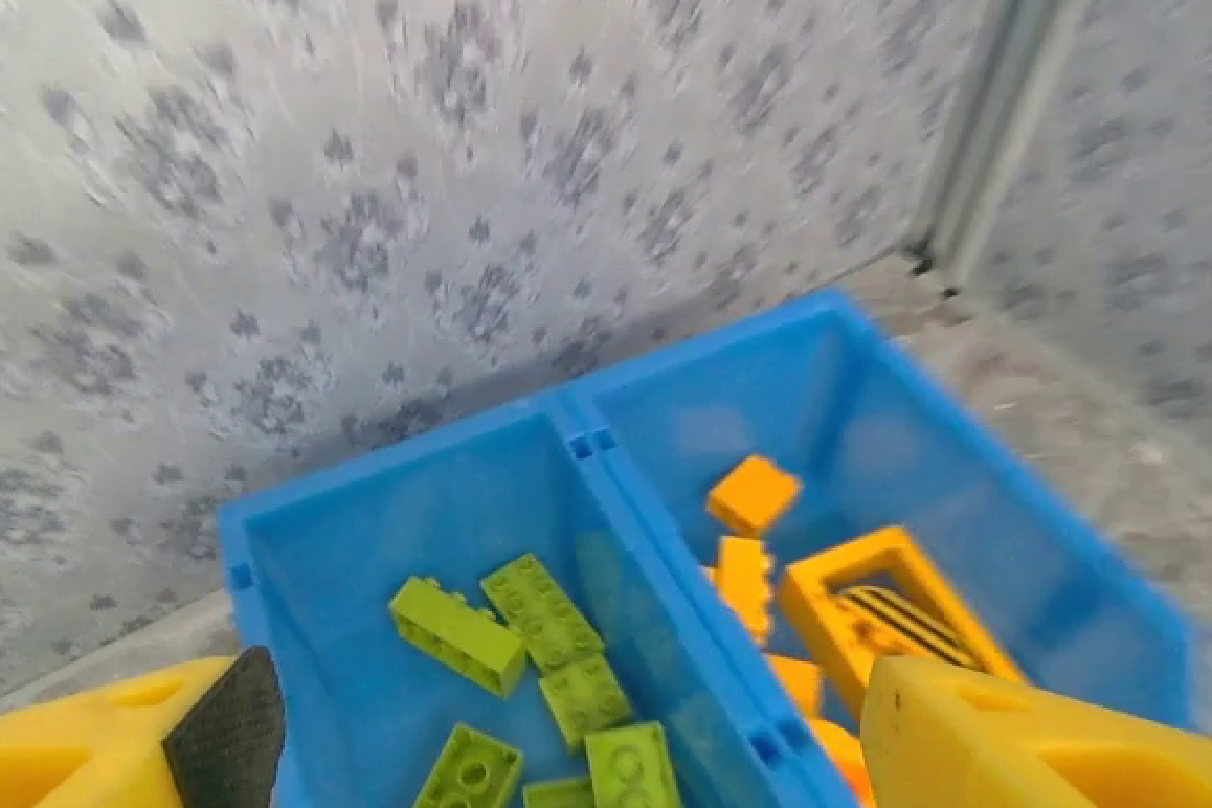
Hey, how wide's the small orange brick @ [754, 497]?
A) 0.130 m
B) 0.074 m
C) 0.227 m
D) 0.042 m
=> D
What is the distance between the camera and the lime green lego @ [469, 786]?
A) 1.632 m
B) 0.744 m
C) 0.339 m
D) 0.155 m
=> C
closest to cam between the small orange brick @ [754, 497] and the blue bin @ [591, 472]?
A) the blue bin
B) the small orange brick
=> A
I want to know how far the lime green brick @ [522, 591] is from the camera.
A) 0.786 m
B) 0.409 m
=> B
